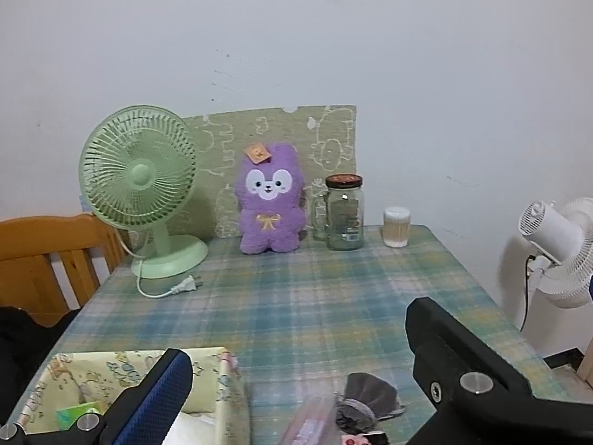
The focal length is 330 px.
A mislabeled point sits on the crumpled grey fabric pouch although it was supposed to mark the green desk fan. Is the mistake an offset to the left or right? Right
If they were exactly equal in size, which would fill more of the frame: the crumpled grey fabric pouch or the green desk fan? The crumpled grey fabric pouch
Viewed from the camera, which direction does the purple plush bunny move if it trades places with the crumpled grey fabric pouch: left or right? Right
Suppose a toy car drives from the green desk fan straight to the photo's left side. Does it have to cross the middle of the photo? No
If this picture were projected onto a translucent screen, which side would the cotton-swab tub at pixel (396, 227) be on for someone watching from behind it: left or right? Left
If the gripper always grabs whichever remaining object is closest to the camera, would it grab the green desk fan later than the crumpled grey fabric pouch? Yes
